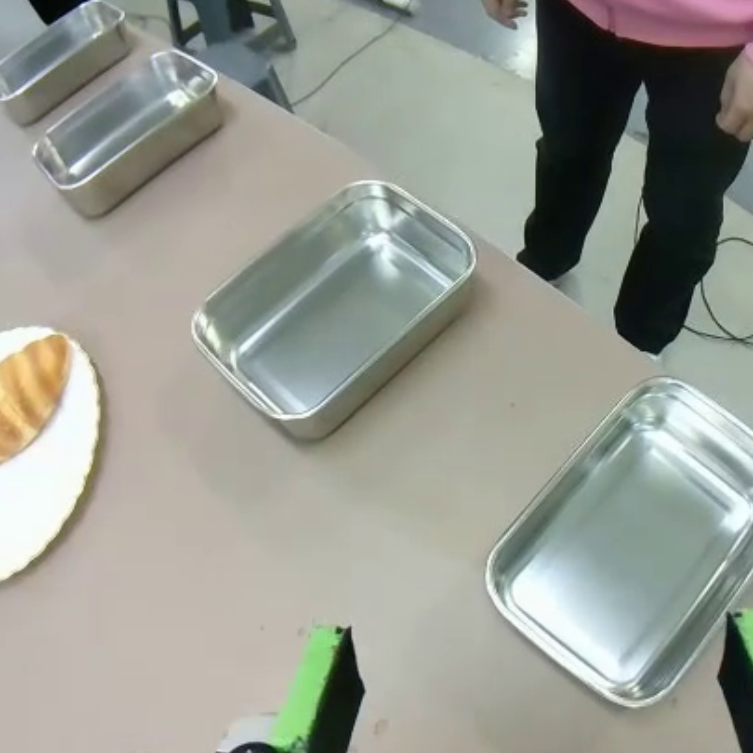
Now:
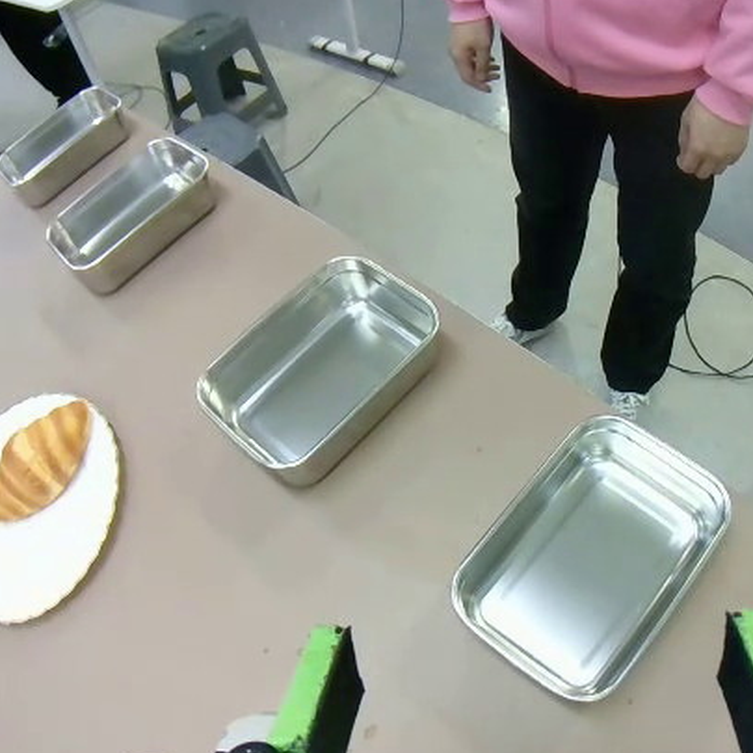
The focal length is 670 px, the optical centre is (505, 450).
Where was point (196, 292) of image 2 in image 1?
[195, 217]
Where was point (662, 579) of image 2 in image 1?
[714, 567]
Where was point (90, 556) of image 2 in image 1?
[64, 512]
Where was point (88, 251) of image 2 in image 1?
[78, 171]
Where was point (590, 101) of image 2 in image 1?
[627, 47]
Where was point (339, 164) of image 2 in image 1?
[348, 100]
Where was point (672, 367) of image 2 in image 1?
[686, 328]
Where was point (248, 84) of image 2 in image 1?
[257, 16]
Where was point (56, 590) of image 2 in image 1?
[25, 550]
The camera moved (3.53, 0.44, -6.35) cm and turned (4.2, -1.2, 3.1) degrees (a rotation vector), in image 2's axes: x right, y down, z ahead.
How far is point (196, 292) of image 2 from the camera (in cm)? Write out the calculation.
Match in image 1: (195, 217)
Lens distortion: too large to triangulate
Depth by eye ≈ 61.0 cm
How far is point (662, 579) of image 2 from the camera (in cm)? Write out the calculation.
Match in image 1: (714, 567)
Lens distortion: too large to triangulate
Depth by eye ≈ 48.3 cm
